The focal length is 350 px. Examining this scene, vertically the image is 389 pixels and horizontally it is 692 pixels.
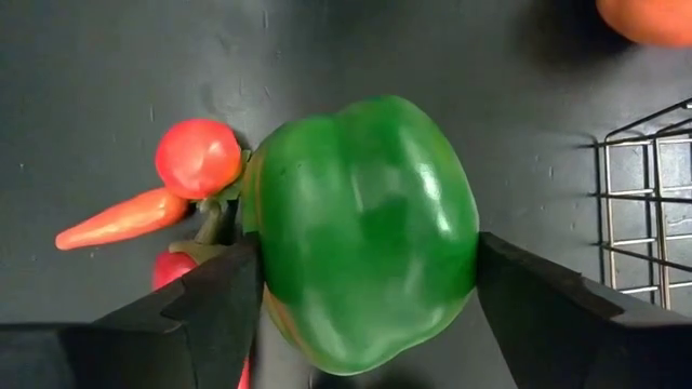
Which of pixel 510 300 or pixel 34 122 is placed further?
pixel 34 122

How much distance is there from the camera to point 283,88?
0.155 meters

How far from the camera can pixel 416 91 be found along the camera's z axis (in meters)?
0.163

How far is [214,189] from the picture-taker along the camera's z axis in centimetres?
13.2

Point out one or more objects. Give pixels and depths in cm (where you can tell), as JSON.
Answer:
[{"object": "small red tomato", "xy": [198, 157], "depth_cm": 12.7}, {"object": "thin red chilli", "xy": [173, 268]}, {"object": "green pepper", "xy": [362, 226], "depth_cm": 9.3}]

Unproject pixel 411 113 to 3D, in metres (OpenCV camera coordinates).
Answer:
(0.019, -0.023, 0.102)

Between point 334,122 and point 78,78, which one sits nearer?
point 334,122

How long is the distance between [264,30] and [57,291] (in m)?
0.140

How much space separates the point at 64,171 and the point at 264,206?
0.343 ft

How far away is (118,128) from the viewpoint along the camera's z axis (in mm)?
147

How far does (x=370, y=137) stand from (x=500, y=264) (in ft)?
0.156

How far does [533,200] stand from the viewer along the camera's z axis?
0.566 feet

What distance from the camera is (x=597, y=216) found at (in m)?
0.177

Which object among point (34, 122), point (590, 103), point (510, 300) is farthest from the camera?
point (590, 103)

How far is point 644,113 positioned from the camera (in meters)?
0.179

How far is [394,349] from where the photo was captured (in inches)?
3.79

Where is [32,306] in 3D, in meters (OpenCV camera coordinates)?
(-0.129, 0.047, 0.144)

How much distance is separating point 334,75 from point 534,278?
11.7 cm
